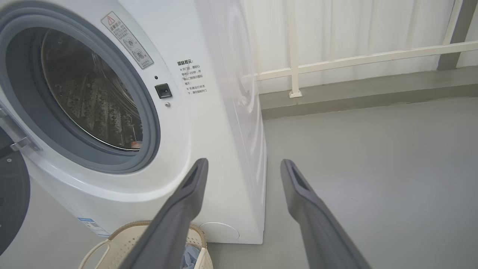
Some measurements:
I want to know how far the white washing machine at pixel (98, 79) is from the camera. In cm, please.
66 centimetres
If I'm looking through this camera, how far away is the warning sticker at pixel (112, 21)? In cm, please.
24 centimetres
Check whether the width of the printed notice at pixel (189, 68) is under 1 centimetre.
nope
